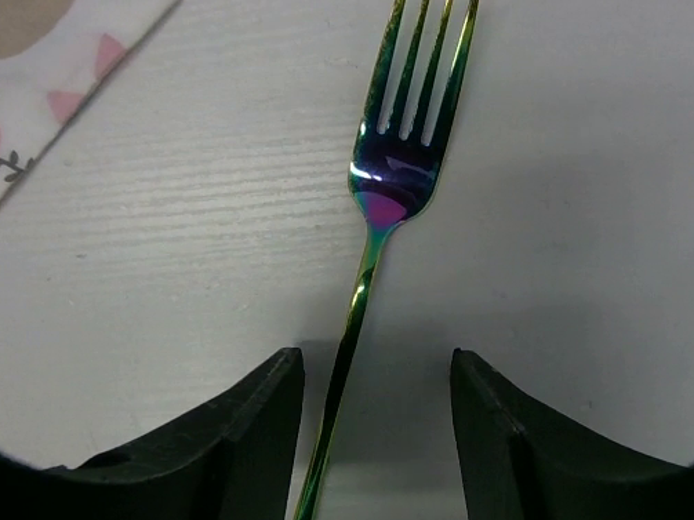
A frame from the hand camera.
How far back from the lens is point <399, 66> in inches?
5.6
What is the depth value of point <146, 28> in inches?
5.8
How far from the camera would you say point <482, 196> is in inches?
5.6
Could you estimate how far point <494, 440> is from the camera in inches?
3.5
Along the viewing direction, how far away is point <617, 402> in inches?
5.7
Camera-to-point <664, 90> range in inches?
5.4
Please determine how far apart point <482, 196> and point <399, 66> are. I need it in inches.
1.6
